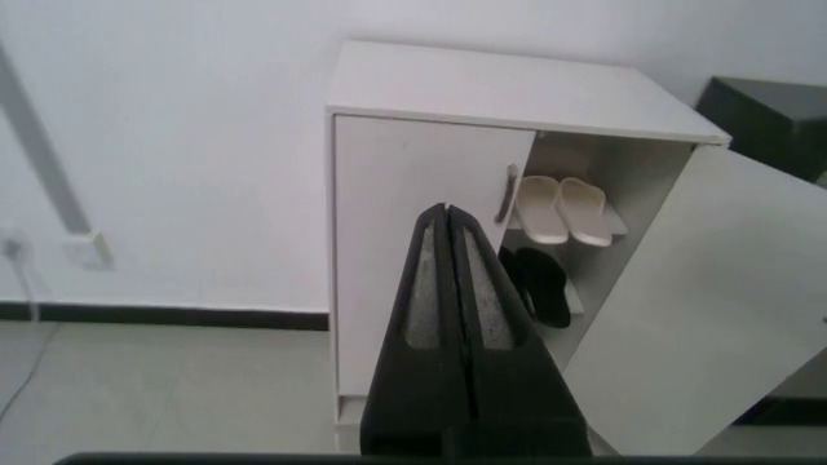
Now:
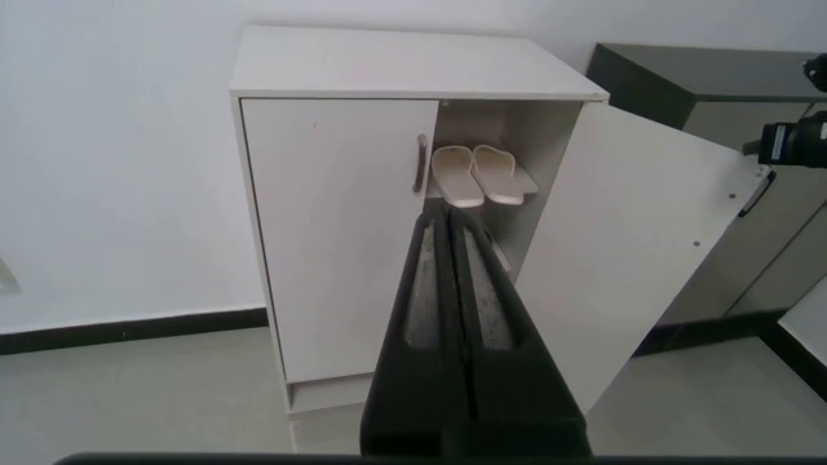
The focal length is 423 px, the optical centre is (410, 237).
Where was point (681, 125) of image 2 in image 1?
[815, 178]
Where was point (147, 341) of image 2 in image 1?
[215, 330]
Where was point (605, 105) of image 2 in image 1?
[724, 149]
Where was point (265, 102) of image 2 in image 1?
[359, 120]
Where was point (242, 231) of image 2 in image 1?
[314, 237]
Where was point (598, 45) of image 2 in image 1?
[714, 79]
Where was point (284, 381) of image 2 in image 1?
[336, 392]
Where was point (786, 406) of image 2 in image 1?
out of view
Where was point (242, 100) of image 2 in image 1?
[336, 116]
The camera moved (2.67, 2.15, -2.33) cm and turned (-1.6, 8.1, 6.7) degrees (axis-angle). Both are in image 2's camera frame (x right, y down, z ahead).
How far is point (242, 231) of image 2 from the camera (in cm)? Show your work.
Same point in image 1: (314, 237)
Lens distortion: small
Without the rotation = (314, 237) rotated by (1.6, -8.1, -6.7) degrees = (249, 240)
Parallax in y = 240 - 231 = 9 px, too small to triangulate
Depth by eye ~ 97.5 cm
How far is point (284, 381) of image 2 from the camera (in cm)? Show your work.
Same point in image 1: (336, 392)
Lens distortion: small
Without the rotation = (336, 392) rotated by (1.6, -8.1, -6.7) degrees = (292, 395)
Parallax in y = 395 - 381 = 14 px
Pixels from centre = 395 - 237 = 158 px
Depth = (focal length * move down - pixels from centre * move ahead) / parallax = (423 * 2.15 - 158 * (-2.33)) / 14 = (909.45 - (-368.14)) / 14 = 1277.59 / 14 = 91.3 cm
